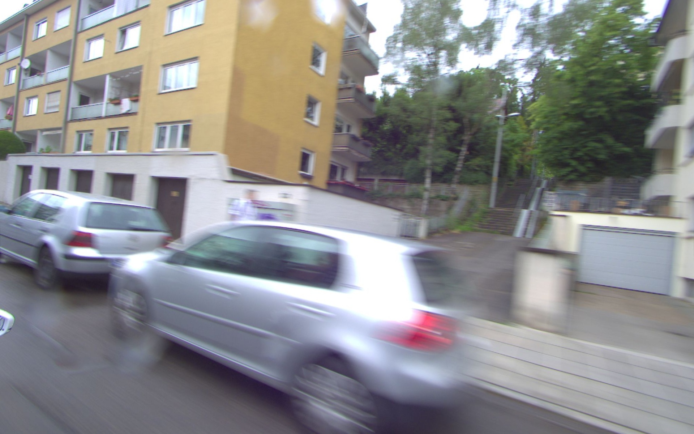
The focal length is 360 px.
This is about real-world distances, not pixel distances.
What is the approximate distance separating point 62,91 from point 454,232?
26994 millimetres

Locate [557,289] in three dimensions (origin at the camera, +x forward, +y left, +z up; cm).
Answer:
(600, -352, -101)

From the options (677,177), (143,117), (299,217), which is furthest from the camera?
(143,117)

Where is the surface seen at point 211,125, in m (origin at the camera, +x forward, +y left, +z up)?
(15.39, 5.90, 4.19)

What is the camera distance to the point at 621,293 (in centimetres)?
1375

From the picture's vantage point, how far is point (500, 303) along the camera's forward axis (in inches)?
289

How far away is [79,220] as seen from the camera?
17.2 ft

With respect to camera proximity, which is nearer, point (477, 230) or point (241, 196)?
point (241, 196)

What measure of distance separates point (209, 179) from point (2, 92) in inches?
1296

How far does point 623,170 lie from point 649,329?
1953 cm

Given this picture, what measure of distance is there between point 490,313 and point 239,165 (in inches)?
490

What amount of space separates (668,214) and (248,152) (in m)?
17.9

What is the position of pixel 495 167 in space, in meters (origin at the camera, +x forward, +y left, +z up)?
(25.97, -10.70, 4.15)

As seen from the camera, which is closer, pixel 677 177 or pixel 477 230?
pixel 677 177

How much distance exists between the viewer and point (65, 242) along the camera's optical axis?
16.5ft

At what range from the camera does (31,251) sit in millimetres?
5454

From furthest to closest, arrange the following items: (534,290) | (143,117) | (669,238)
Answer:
(143,117) → (669,238) → (534,290)

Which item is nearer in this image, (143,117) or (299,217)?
(299,217)

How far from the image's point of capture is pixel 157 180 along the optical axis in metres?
12.5

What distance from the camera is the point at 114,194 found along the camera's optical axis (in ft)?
45.8

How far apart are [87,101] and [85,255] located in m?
29.0

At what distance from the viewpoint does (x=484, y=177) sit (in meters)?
26.6

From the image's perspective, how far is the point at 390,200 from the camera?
26.1 m
